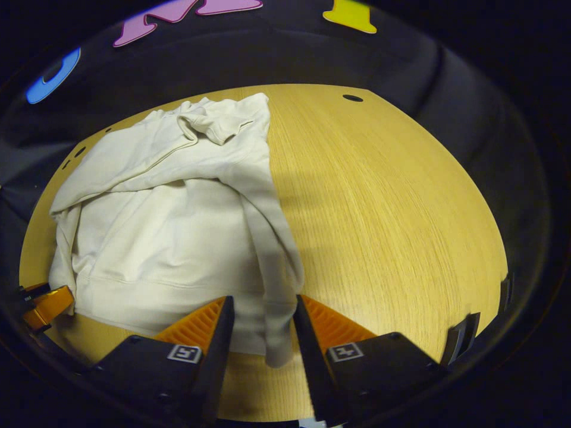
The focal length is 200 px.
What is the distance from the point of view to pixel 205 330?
0.08 meters

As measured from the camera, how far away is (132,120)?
0.36 metres

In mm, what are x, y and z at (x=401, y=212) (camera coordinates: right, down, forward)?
(135, -3, 191)

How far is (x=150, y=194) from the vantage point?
18.7 centimetres

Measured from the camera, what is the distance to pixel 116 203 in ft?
0.60

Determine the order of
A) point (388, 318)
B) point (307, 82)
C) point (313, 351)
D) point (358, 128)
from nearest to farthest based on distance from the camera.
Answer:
1. point (313, 351)
2. point (388, 318)
3. point (358, 128)
4. point (307, 82)

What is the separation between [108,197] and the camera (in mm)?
187

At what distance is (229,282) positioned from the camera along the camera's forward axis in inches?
5.55

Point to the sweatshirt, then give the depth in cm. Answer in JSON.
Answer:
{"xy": [162, 232], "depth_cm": 16.2}

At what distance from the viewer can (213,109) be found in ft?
1.04

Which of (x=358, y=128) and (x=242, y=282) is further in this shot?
(x=358, y=128)

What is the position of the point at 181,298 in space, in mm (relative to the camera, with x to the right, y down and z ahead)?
(-83, 80, 126)

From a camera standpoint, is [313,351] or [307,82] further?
[307,82]

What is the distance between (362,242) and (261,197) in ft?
0.35

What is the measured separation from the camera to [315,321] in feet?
0.33

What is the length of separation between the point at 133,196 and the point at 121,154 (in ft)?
0.49

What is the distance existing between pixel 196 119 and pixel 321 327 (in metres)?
0.27

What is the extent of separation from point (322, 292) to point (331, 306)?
0.051 ft
